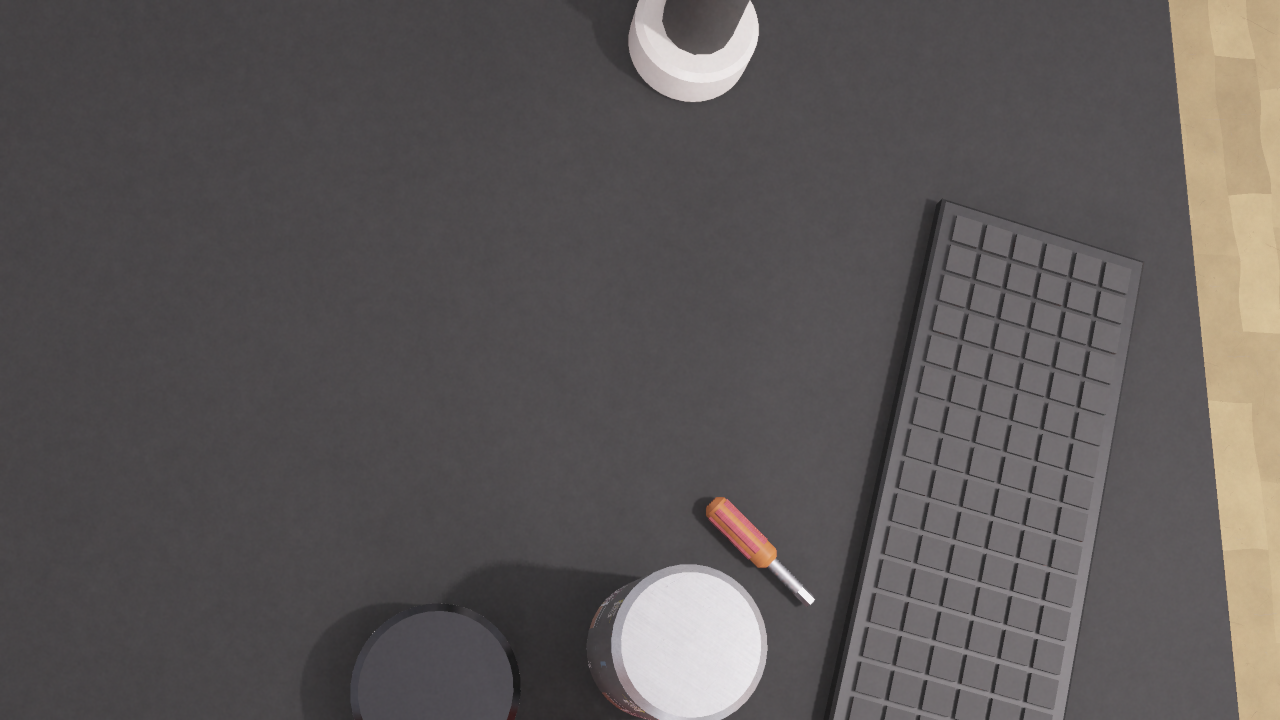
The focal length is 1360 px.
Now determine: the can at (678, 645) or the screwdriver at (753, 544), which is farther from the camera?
screwdriver

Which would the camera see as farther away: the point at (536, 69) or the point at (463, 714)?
point at (536, 69)

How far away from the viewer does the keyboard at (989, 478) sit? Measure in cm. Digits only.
76.8

